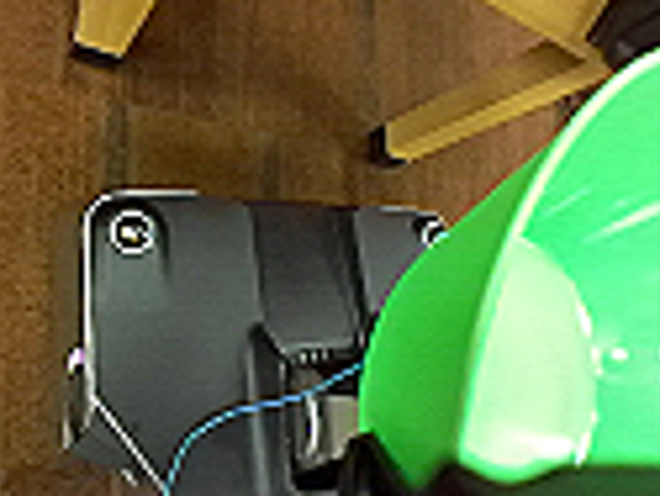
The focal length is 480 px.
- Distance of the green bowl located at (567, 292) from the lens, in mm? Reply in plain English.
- The distance from the camera to the green bowl located at (567, 292) is 187 mm.
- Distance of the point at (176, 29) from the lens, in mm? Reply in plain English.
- The distance from the camera to the point at (176, 29) is 961 mm.
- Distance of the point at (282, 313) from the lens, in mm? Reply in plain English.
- The distance from the camera to the point at (282, 313) is 715 mm.
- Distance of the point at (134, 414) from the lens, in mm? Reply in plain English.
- The distance from the camera to the point at (134, 414) is 536 mm.
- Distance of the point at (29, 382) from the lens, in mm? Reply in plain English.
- The distance from the camera to the point at (29, 382) is 743 mm.
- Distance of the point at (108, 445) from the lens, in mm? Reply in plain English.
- The distance from the camera to the point at (108, 445) is 543 mm.
